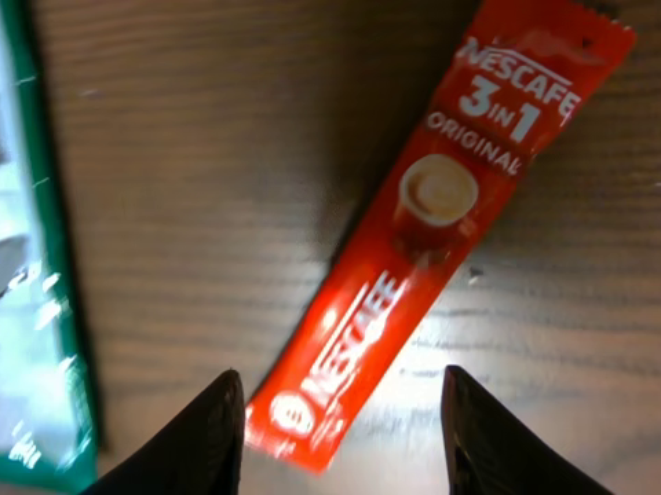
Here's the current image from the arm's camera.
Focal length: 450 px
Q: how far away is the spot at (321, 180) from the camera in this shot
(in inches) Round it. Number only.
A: 5
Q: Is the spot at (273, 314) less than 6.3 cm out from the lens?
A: No
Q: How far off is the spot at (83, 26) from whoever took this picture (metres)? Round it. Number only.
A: 0.13
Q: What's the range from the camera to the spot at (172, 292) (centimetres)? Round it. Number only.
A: 15
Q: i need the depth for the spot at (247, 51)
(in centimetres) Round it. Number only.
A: 12
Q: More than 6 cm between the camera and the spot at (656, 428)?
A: Yes
